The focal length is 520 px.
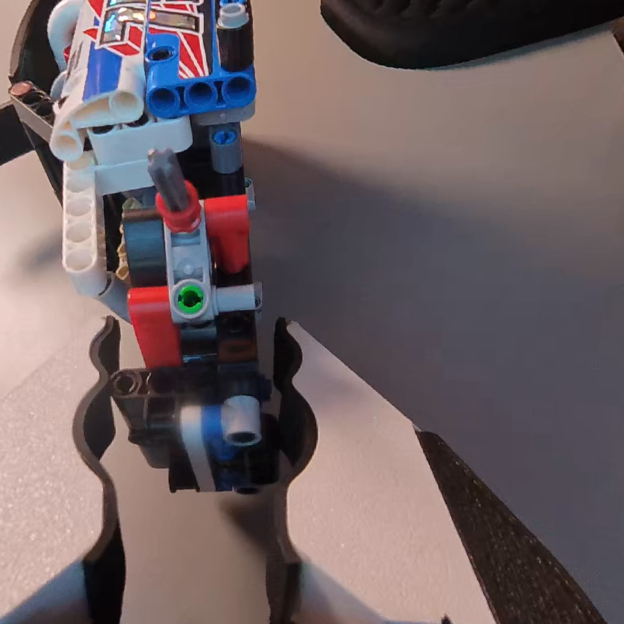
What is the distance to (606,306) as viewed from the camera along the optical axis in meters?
0.231

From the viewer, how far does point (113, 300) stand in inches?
4.20

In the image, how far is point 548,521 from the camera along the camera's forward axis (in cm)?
17.4

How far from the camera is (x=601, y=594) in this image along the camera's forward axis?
0.161m

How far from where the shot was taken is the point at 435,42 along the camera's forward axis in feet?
1.095

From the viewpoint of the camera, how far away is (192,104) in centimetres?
11.1

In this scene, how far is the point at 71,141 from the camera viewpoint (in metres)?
0.111

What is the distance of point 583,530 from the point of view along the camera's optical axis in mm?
173

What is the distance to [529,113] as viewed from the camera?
31.2cm

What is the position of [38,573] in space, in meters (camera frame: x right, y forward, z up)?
(-0.036, 0.058, -0.034)
